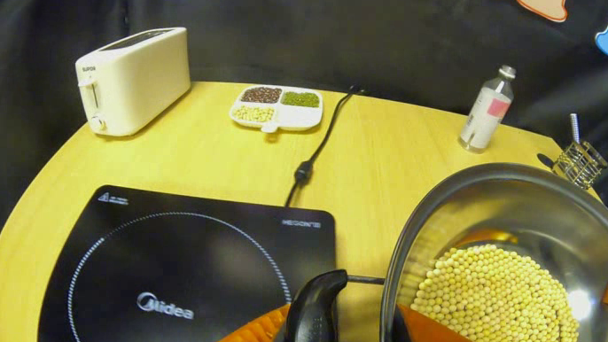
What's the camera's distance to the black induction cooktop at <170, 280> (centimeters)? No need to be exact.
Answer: 19 cm
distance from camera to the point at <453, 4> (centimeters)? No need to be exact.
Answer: 41 cm
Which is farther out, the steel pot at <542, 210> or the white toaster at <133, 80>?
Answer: The white toaster
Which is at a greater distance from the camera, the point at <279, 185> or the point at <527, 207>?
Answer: The point at <279, 185>
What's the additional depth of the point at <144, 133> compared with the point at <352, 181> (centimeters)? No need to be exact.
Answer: 7 cm
